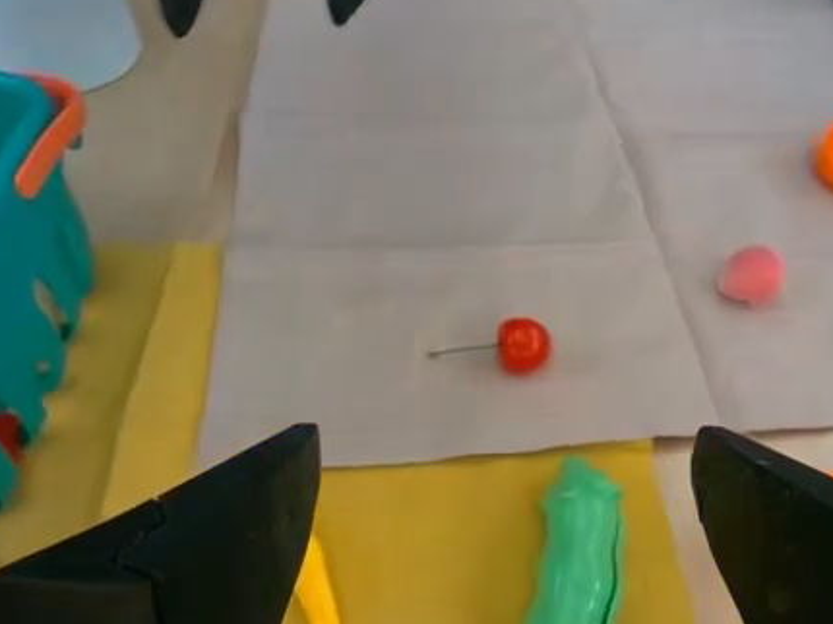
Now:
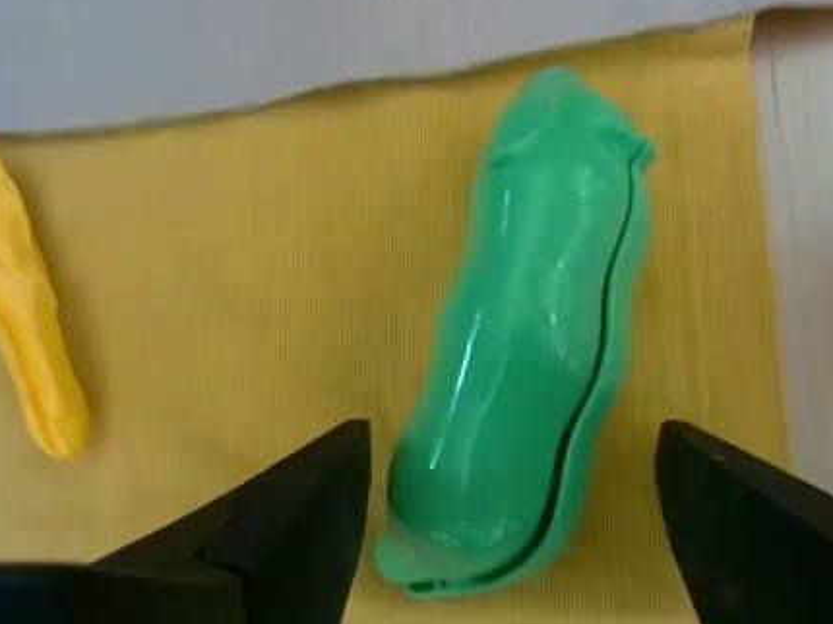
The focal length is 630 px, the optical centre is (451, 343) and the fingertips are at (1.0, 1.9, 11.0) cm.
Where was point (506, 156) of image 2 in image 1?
[566, 497]
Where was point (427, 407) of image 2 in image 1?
[534, 620]
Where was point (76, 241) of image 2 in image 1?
[330, 526]
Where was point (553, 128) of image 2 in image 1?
[585, 484]
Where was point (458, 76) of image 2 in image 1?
[526, 453]
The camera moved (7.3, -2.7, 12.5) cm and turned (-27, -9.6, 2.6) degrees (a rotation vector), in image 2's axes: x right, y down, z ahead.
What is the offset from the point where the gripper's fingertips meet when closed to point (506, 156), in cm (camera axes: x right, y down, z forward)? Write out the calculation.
In image 1: (566, 497)
Lens distortion: small
Corrected for the turn = (566, 497) rotated by (27, 9.6, -2.6) degrees = (682, 186)
Shift in x = 682 - 506 = 176 px
Pixels from centre = 682 - 451 = 231 px
Depth = (focal length * move right - pixels from centre * move ahead) / shift = (630 * 7.3 - 231 * 12.5) / 176 = (4599 - 2887.5) / 176 = 1711.5 / 176 = 9.7 cm
Right of the camera = (x - centre x) * depth / focal length = (506 - 451) * 9.7 / 630 = 0.8 cm
Down from the camera = (y - centre y) * depth / focal length = (156 - 343) * 9.7 / 630 = -2.9 cm
Offset = (right, down, depth) - fingertips = (0.8, -2.9, 9.7) - (1.0, 1.9, 11.0) = (-0.2, -4.8, -1.3) cm
Between the fingers? no
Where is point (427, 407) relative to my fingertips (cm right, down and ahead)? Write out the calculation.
In image 1: (534, 620)
Lens distortion: small
Corrected for the turn = (534, 620) rotated by (27, 9.6, -2.6) degrees = (640, 304)
Shift in x = 640 - 427 = 213 px
Pixels from centre = 640 - 451 = 189 px
Depth = (focal length * move right - pixels from centre * move ahead) / shift = (630 * 7.3 - 189 * 12.5) / 213 = (4599 - 2362.5) / 213 = 2236.5 / 213 = 10.5 cm
Right of the camera = (x - centre x) * depth / focal length = (427 - 451) * 10.5 / 630 = -0.4 cm
Down from the camera = (y - centre y) * depth / focal length = (407 - 343) * 10.5 / 630 = 1.1 cm
Offset = (right, down, depth) - fingertips = (-0.4, 1.1, 10.5) - (1.0, 1.9, 11.0) = (-1.4, -0.8, -0.5) cm
Between the fingers? yes
